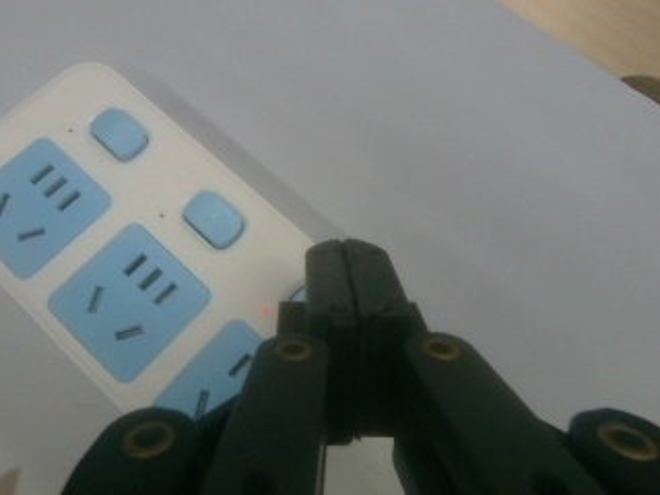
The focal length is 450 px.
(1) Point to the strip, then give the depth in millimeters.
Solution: (75, 256), 125 millimeters
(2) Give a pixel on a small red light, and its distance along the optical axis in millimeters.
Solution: (265, 308), 127 millimeters
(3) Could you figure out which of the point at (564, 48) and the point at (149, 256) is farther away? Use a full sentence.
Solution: In this photo, of the point at (564, 48) and the point at (149, 256), the more distant one is the point at (564, 48).
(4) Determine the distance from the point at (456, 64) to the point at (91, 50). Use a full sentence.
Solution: As the crow flies, the point at (456, 64) to the point at (91, 50) is 155 millimeters.
